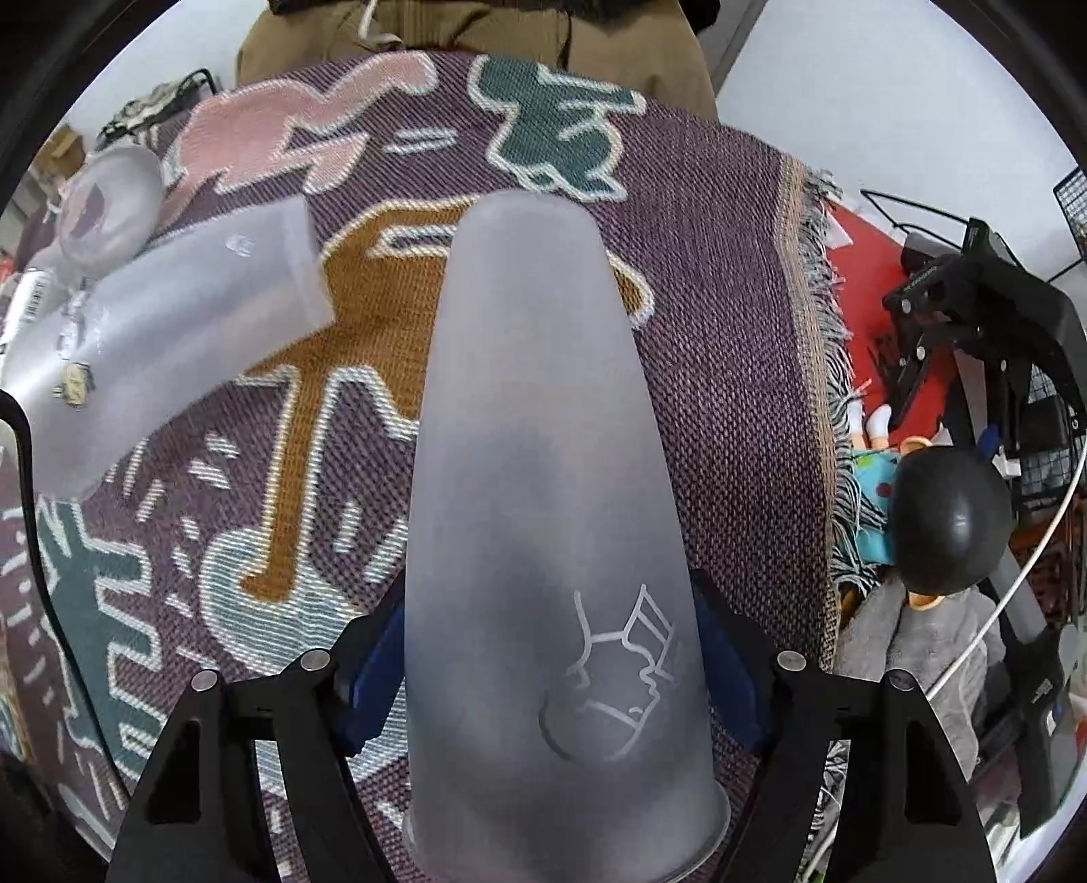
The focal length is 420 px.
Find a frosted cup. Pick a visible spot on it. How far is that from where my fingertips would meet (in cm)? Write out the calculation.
Where the fingertips would meet: pixel (553, 582), depth ≈ 12.9 cm
Frosted cup: pixel (551, 517), depth ≈ 8.2 cm
Forward = object depth − fingertip depth = 8.2 − 12.9 = -4.7 cm
Right of the fingertips ≈ -0.1 cm
Down from the fingertips ≈ -2.7 cm
Total distance = √(forward² + right² + down²) = √((-4.7)² + (-0.1)² + (-2.7)²) = 5.4 cm
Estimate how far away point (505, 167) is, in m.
0.179
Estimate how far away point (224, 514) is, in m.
0.129
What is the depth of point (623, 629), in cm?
7.5
